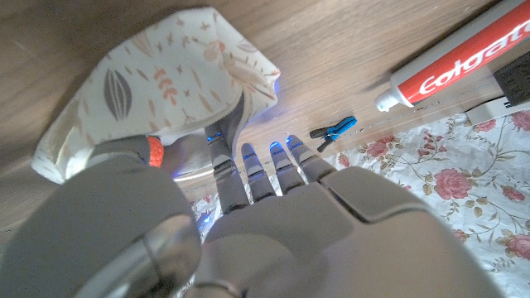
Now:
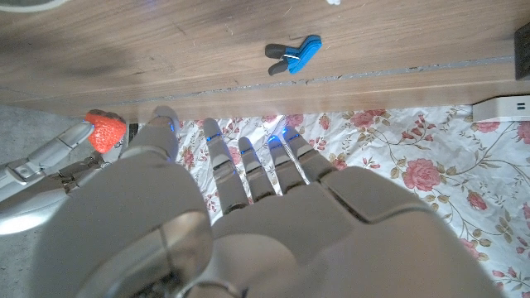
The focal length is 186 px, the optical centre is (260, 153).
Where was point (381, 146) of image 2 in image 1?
[404, 168]
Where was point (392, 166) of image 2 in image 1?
[421, 184]
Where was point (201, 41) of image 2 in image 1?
[261, 144]
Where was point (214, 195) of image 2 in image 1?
hidden
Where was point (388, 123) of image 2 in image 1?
[402, 146]
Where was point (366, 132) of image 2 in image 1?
[385, 159]
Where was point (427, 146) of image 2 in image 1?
[444, 156]
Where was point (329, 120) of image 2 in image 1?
[347, 157]
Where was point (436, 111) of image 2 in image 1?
[437, 124]
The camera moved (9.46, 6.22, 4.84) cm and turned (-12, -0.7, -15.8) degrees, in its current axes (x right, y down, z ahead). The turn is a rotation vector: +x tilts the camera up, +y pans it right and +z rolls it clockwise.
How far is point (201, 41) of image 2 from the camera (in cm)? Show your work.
Match in image 1: (261, 144)
Lens distortion: small, but non-square pixels can throw off triangulation
Depth ~ 24.4 cm
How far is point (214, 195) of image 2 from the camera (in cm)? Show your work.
Match in image 1: hidden, so can't triangulate
Depth ~ 71.4 cm
